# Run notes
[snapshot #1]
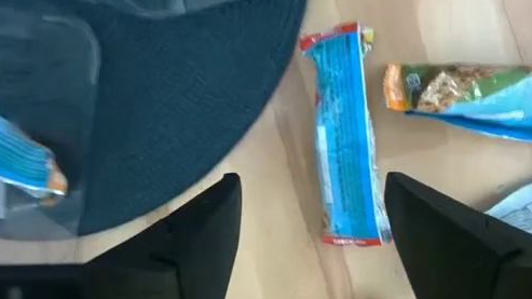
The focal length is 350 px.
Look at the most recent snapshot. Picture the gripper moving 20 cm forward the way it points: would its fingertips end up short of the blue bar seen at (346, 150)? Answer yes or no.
No
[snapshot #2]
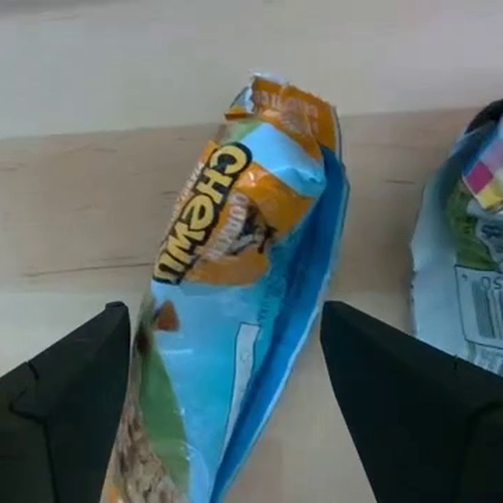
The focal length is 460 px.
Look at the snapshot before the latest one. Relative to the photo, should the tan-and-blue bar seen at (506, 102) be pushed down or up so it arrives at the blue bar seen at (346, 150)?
Down
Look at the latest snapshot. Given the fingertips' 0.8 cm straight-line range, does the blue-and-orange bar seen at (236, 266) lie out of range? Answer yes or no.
Yes
